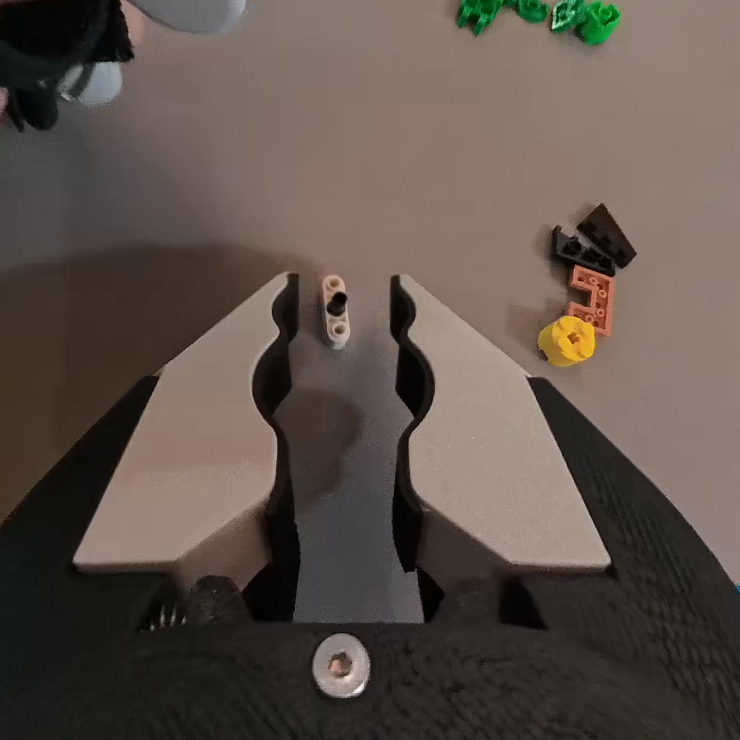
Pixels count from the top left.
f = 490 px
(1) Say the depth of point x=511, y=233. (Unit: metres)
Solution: 0.190 m
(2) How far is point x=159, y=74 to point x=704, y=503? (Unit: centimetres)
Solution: 24.9 cm
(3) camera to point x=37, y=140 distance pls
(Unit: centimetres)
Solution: 15.8 cm
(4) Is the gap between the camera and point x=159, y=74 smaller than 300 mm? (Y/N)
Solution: Y
